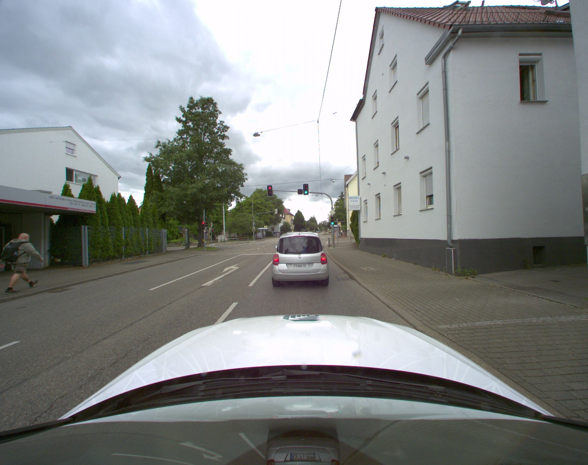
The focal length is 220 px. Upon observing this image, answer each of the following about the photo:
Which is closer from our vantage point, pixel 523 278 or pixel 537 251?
pixel 523 278

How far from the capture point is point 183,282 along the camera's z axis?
7394mm

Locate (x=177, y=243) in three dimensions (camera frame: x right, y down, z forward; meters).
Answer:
(-22.88, 2.38, 41.63)

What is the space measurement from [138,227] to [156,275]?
28.2ft

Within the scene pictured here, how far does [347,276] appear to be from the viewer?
7.71 m

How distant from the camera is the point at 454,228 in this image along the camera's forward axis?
6.60 metres

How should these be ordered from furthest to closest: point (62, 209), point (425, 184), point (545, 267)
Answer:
point (62, 209) > point (425, 184) > point (545, 267)

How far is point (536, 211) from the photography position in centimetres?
655

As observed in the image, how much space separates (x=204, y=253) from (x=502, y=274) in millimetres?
20238

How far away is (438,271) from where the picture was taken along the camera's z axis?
7.20m

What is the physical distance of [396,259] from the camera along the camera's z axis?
10353 millimetres

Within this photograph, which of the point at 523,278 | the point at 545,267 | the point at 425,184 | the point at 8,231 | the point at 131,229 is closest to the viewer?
the point at 523,278

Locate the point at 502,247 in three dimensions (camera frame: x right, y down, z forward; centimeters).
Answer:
(601, 49, 648)

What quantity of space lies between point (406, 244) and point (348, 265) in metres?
2.70

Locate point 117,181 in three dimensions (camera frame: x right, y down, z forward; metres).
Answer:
(-23.07, -6.27, 28.03)

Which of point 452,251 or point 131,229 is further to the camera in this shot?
point 131,229

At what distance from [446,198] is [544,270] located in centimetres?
311

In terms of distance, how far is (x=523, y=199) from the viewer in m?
6.55

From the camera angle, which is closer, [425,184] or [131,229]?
[425,184]

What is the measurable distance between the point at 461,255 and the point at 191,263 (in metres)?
12.8

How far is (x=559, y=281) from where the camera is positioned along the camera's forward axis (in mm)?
5088

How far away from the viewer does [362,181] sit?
1528cm

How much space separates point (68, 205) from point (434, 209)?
1553 cm
